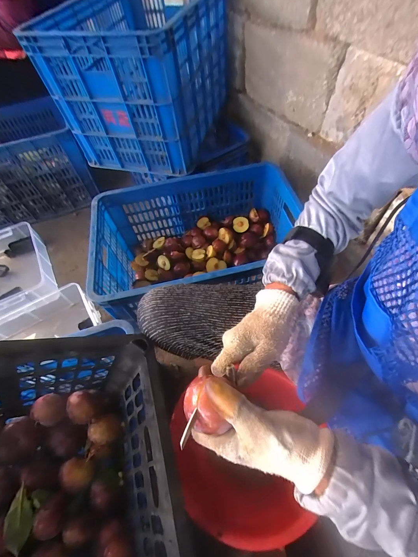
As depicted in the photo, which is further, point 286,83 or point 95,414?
point 286,83

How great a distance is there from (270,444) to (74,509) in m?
0.400

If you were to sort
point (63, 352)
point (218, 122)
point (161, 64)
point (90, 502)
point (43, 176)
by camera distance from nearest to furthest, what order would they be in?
1. point (63, 352)
2. point (90, 502)
3. point (161, 64)
4. point (218, 122)
5. point (43, 176)

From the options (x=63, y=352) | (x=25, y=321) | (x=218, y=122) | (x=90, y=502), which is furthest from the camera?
(x=218, y=122)

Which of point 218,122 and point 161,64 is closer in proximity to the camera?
point 161,64

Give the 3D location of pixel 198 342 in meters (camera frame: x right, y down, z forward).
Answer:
(-0.014, 0.104, 0.374)

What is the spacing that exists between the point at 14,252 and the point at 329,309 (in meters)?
1.193

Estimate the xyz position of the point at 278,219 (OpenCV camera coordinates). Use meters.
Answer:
(0.228, -0.182, 0.790)

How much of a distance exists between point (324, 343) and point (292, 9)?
795 millimetres

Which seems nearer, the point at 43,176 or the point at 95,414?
the point at 95,414

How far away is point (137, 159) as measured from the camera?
30.51 inches

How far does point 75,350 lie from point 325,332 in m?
0.363

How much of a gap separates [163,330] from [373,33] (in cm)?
69.9

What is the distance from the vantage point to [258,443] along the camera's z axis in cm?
18.2

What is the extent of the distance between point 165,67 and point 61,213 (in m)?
0.852

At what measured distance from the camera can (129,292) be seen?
526 millimetres

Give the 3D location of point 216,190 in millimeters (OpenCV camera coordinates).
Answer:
(27, -260, 773)

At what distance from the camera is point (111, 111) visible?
674mm

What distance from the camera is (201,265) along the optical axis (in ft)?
2.637

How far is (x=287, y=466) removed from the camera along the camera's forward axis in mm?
179

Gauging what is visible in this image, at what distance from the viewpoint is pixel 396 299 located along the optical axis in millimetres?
204

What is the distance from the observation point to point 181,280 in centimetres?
52.7

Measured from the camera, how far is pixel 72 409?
427 mm
